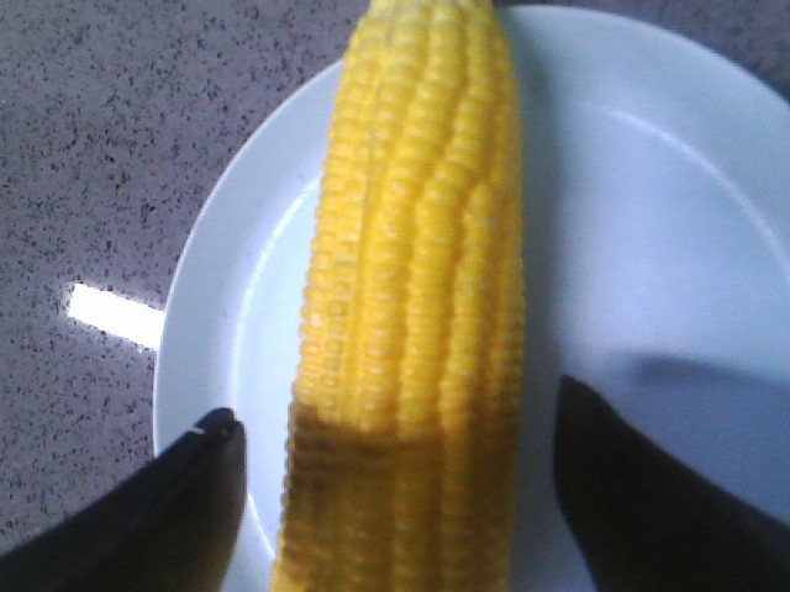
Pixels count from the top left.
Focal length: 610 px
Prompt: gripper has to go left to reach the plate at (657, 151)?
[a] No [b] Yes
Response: a

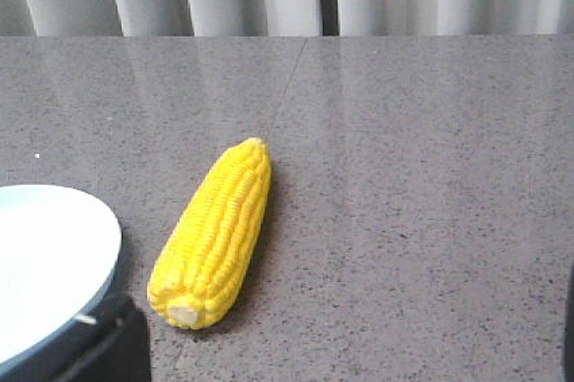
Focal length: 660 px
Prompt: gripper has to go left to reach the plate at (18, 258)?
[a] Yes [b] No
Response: a

